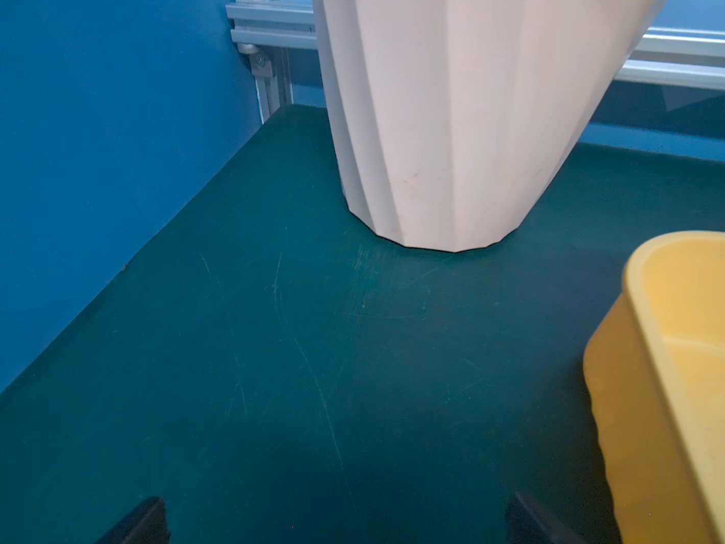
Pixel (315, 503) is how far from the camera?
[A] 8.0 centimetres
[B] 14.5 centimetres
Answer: [B]
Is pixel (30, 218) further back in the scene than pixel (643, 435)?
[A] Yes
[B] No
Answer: [A]
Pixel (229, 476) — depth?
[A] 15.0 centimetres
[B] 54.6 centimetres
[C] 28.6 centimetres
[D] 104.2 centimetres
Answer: [A]
